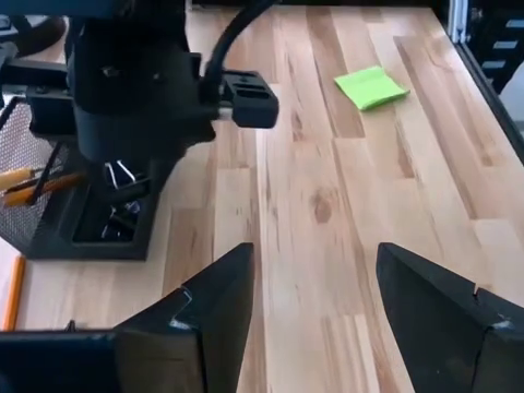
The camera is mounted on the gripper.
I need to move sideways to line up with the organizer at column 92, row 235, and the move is 0.194 m left.
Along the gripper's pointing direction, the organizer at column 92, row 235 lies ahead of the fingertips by 0.197 m.
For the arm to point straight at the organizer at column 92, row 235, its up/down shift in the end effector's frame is 0.087 m down.
